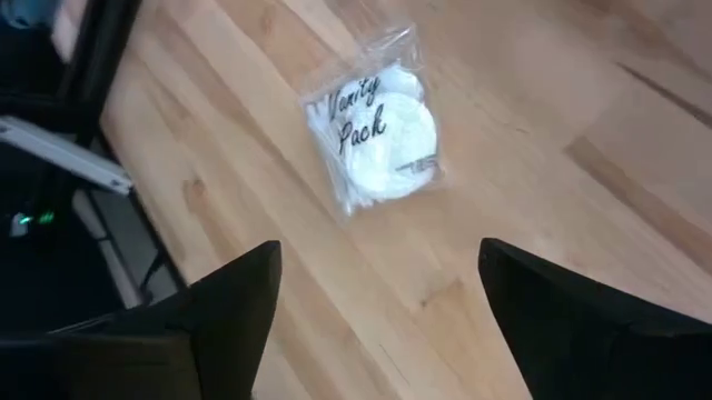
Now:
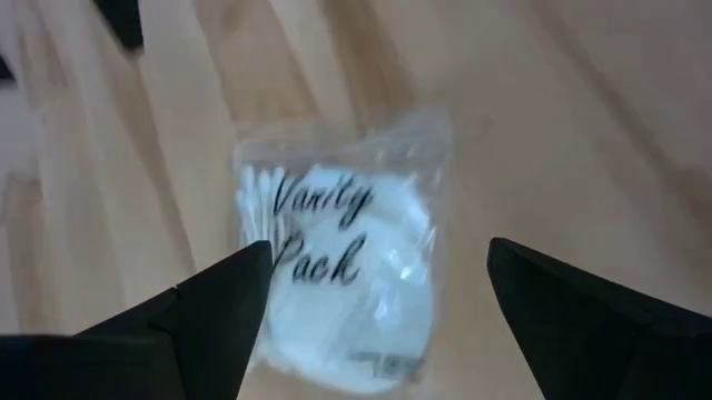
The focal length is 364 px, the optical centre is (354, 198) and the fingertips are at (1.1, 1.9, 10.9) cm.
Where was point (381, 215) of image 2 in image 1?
[387, 89]
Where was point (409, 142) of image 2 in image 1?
[392, 42]
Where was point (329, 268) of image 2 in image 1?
[369, 129]
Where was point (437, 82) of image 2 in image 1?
out of view
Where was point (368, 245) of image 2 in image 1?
[386, 107]
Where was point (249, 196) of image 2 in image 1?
[315, 120]
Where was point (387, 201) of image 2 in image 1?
[389, 80]
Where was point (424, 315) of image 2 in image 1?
[429, 129]
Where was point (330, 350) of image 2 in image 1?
[386, 173]
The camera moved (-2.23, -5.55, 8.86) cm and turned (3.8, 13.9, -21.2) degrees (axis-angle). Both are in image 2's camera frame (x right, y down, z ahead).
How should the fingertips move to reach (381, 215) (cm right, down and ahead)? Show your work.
In image 1: (387, 89)
Lens distortion: small
Without the rotation = (387, 89) rotated by (-3.8, -13.9, 21.2) degrees = (333, 118)
Parallax in y = 118 - 215 = -97 px
Pixels from centre = 118 - 198 = -80 px
Depth = (focal length × move down - pixels from centre × move ahead) / parallax = (364 × (-5.55) - (-80) × 8.86) / (-97) = (-2020.2 - (-708.8)) / (-97) = -1311.4 / (-97) = 13.5 cm
Right of the camera = (x - centre x) × depth / focal length = (381 - 354) × 13.5 / 364 = 1.0 cm
Down from the camera = (y - centre y) × depth / focal length = (215 - 198) × 13.5 / 364 = 0.6 cm
From the fingertips = (right, down, depth) - fingertips = (1.0, 0.6, 13.5) - (1.1, 1.9, 10.9) = (-0.1, -1.3, 2.6) cm
Is that point where the fingertips would close? no
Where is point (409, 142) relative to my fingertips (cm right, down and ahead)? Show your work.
In image 1: (392, 42)
Lens distortion: small
Without the rotation = (392, 42) rotated by (-3.8, -13.9, 21.2) degrees = (353, 79)
Parallax in y = 79 - 142 = -63 px
Pixels from centre = 79 - 198 = -119 px
Depth = (focal length × move down - pixels from centre × move ahead) / parallax = (364 × (-5.55) - (-119) × 8.86) / (-63) = (-2020.2 - (-1054.34)) / (-63) = -965.86 / (-63) = 15.3 cm
Right of the camera = (x - centre x) × depth / focal length = (409 - 354) × 15.3 / 364 = 2.3 cm
Down from the camera = (y - centre y) × depth / focal length = (142 - 198) × 15.3 / 364 = -2.4 cm
From the fingertips = (right, down, depth) - fingertips = (2.3, -2.4, 15.3) - (1.1, 1.9, 10.9) = (1.2, -4.3, 4.4) cm
Is that point where the fingertips would close? no
